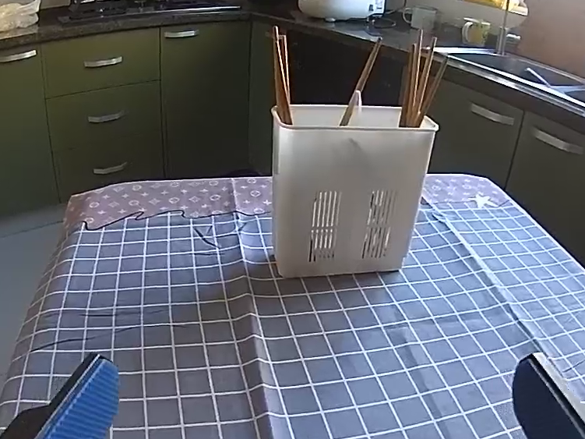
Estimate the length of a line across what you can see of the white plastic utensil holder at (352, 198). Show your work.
Physical size ≈ 14.1 cm
Edge pixels: (273, 191), (422, 191)
Apparent size = 422 - 273 = 149 px
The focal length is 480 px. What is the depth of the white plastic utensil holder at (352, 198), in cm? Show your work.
Depth = focal length · physical size / apparent size = 480 · 14.1 / 149 = 45.4 cm
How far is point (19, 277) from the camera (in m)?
1.489
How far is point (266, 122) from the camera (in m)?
1.991
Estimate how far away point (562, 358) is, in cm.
39.1
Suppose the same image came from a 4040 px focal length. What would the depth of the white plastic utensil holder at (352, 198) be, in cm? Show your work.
Depth = focal length · physical size / apparent size = 4040 · 14.1 / 149 = 382.3 cm
